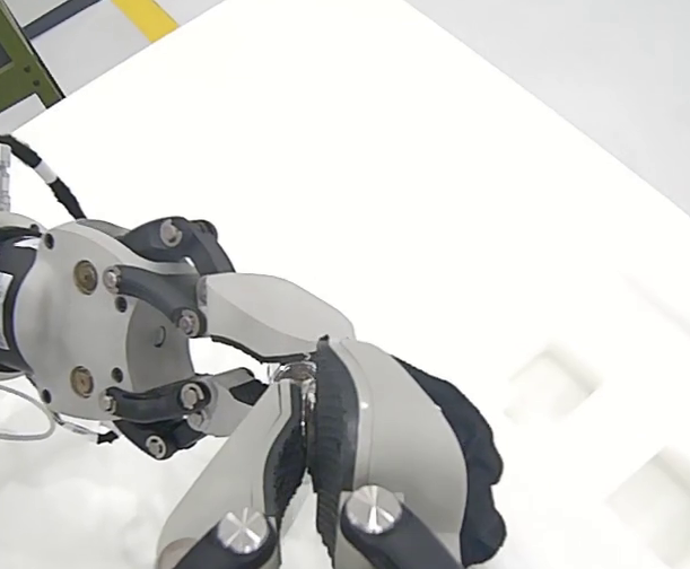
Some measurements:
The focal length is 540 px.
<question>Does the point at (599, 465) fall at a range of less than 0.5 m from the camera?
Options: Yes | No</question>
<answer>Yes</answer>
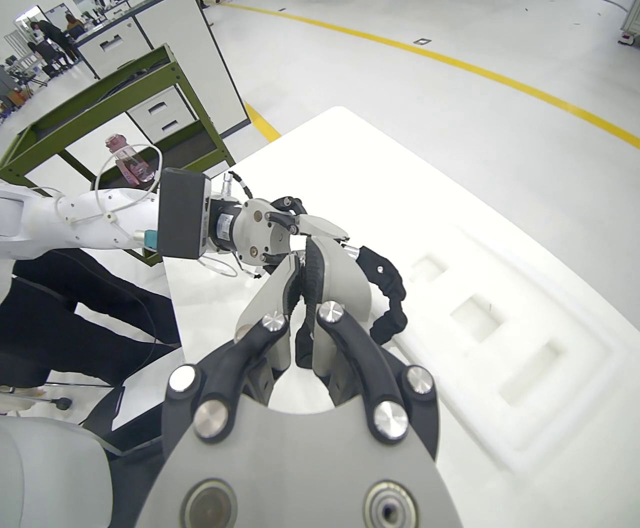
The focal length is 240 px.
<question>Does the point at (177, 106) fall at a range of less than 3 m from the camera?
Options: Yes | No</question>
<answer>Yes</answer>
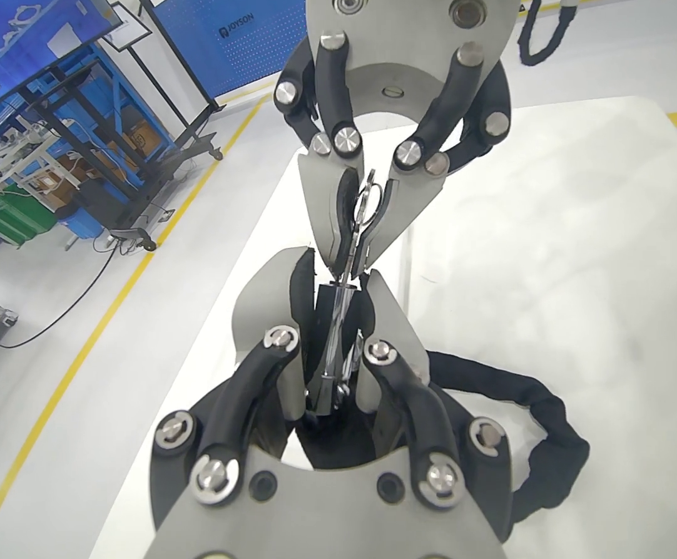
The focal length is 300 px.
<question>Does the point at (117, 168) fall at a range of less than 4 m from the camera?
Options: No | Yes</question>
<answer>Yes</answer>
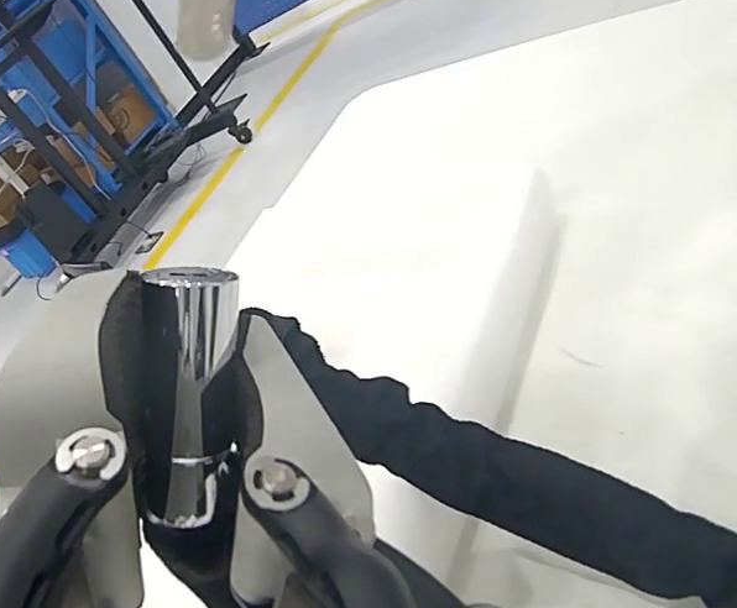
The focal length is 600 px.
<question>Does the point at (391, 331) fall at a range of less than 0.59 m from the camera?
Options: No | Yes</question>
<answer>Yes</answer>
